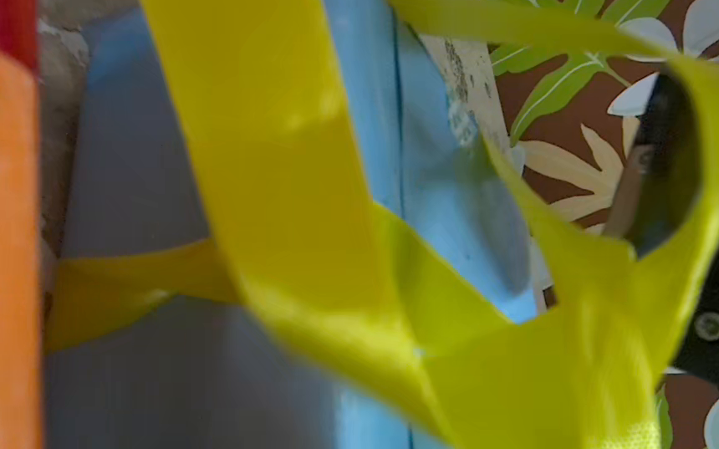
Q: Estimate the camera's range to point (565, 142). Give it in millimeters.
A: about 688 mm
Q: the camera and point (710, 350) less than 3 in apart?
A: no
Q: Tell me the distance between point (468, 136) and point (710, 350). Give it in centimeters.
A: about 7.3 cm
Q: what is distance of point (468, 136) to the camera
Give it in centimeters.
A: about 15.1 cm
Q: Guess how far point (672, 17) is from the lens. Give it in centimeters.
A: about 63.8 cm
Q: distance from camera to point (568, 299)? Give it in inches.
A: about 3.7 in
